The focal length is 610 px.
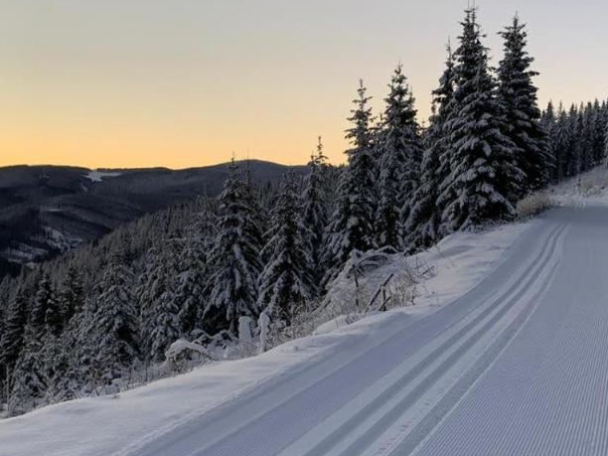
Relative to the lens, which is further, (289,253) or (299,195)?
(299,195)

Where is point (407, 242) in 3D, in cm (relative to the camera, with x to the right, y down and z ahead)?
(568, 82, 3250)

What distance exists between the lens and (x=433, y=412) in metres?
4.86

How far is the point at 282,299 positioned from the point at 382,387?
23.1 m

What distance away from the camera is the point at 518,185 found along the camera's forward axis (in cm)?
2770

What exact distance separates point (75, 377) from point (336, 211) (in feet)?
47.1

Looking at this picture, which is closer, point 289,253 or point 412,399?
point 412,399

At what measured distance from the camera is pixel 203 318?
31.3m

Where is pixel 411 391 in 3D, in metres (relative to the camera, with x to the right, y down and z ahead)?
(0.98, 1.50, 5.37)

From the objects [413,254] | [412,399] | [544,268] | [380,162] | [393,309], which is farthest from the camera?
[380,162]

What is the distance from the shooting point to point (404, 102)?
113ft

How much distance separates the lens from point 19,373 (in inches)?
1669

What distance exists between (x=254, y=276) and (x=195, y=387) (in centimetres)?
2437

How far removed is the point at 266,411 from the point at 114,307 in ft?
102

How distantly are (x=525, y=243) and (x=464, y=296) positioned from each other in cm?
881

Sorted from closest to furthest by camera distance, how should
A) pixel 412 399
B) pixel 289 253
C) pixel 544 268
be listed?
1. pixel 412 399
2. pixel 544 268
3. pixel 289 253

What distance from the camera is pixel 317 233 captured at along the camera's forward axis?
1532 inches

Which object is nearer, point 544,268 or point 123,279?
point 544,268

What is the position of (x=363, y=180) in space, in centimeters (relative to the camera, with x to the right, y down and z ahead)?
(321, -248, 3222)

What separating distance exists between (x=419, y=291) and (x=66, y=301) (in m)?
56.6

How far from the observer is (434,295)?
1043 centimetres

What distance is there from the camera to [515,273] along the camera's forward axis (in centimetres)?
1242

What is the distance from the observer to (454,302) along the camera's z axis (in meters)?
9.43
